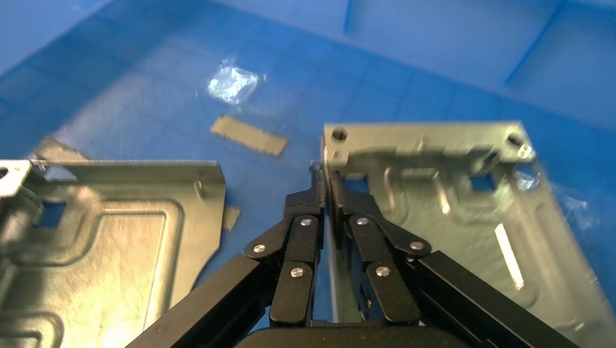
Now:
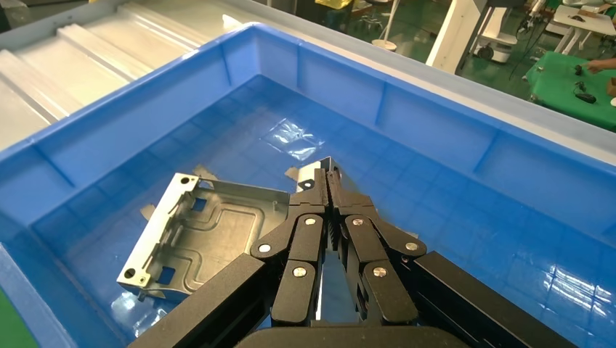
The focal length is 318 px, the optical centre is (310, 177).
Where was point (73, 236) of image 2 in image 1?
out of view
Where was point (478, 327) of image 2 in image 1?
on the gripper
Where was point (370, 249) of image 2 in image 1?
on the gripper
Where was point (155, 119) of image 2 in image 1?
out of view
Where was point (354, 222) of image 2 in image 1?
on the gripper
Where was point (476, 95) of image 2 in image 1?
out of view
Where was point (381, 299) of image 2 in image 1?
on the gripper
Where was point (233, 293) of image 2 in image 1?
on the gripper
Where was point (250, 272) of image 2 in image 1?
on the gripper
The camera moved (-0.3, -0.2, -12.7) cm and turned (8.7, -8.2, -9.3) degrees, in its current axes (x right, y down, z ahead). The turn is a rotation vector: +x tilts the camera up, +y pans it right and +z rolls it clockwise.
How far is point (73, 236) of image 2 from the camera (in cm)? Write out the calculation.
Match in image 1: out of view, so can't triangulate
Depth ≈ 26.3 cm
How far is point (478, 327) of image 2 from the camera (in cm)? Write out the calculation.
Match in image 1: it moves with the camera, so can't triangulate
Depth ≈ 7.7 cm
